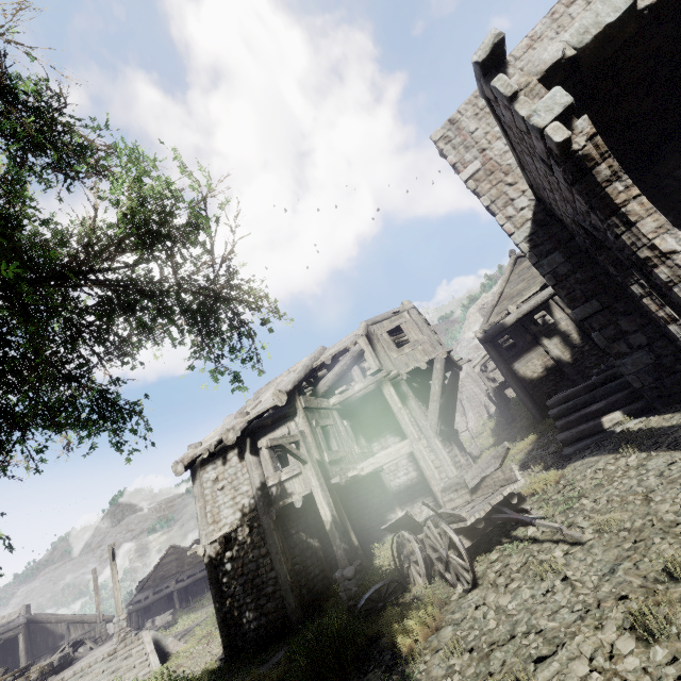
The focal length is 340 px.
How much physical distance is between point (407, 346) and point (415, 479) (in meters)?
5.50

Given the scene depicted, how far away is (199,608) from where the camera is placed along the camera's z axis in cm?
3073

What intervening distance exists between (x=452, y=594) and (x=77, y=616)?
1565 inches

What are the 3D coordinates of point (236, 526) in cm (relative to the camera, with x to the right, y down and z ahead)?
(-340, 608, 1115)

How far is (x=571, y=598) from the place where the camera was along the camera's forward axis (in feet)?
12.9

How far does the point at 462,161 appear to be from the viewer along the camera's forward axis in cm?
1165

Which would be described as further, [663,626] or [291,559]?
[291,559]

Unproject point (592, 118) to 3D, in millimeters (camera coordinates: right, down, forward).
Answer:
(4732, -4172, 6402)

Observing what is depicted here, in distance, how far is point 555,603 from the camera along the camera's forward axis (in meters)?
4.03

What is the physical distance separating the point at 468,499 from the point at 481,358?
2425 cm

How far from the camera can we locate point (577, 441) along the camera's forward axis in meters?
9.62

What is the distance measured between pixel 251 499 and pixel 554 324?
60.1 ft

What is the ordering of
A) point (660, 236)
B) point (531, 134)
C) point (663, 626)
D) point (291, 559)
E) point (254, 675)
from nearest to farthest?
point (663, 626)
point (660, 236)
point (531, 134)
point (254, 675)
point (291, 559)

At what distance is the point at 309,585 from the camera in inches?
411

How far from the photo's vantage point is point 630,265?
226 inches

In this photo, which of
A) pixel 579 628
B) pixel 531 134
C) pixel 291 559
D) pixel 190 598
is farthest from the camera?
pixel 190 598

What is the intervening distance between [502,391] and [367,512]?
26.3 m

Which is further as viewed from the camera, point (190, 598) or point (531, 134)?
point (190, 598)

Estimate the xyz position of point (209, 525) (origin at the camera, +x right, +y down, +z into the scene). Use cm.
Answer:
(-453, 637, 1175)

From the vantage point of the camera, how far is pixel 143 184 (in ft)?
9.50

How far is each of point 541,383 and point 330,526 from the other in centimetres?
1595

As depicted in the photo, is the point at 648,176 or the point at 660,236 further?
the point at 648,176

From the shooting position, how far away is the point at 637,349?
8.55m
